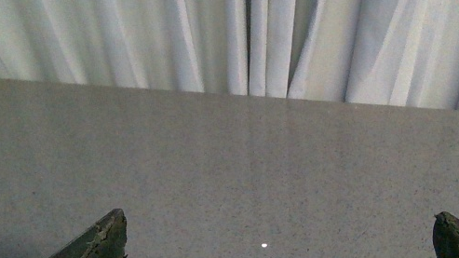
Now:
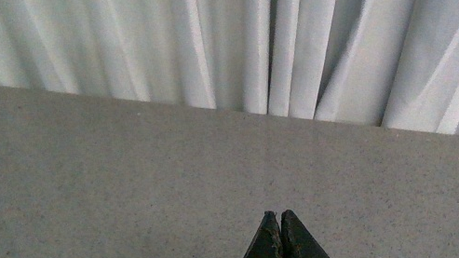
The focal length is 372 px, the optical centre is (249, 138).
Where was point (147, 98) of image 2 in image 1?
[146, 85]
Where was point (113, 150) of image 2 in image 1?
[116, 124]
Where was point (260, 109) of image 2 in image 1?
[241, 91]
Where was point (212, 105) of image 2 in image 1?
[201, 89]
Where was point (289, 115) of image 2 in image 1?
[266, 95]
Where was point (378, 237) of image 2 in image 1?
[329, 178]
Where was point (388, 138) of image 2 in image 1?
[349, 110]
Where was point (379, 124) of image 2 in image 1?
[342, 100]
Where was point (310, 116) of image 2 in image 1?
[283, 95]
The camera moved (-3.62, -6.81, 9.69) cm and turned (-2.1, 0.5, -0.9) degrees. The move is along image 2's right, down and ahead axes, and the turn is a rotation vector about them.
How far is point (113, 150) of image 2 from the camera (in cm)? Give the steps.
Match in image 1: (116, 124)
Lens distortion: small
Corrected for the turn = (116, 124) rotated by (2.1, -0.5, 0.9) degrees = (112, 108)
Disparity in y = 108 − 150 = -42 px
Pixels from centre = 108 − 138 = -30 px
Depth = (focal length × move down − pixels from centre × move ahead) / disparity = (372 × (-6.81) − (-30) × 9.69) / (-42) = (-2533.32 − (-290.7)) / (-42) = -2242.62 / (-42) = 53.4 cm
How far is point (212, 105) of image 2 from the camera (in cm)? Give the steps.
Match in image 1: (201, 89)
Lens distortion: small
Corrected for the turn = (201, 89) rotated by (2.1, -0.5, 0.9) degrees = (198, 74)
Disparity in y = 74 − 105 = -31 px
Pixels from centre = 74 − 138 = -64 px
Depth = (focal length × move down − pixels from centre × move ahead) / disparity = (372 × (-6.81) − (-64) × 9.69) / (-31) = (-2533.32 − (-620.16)) / (-31) = -1913.16 / (-31) = 61.7 cm
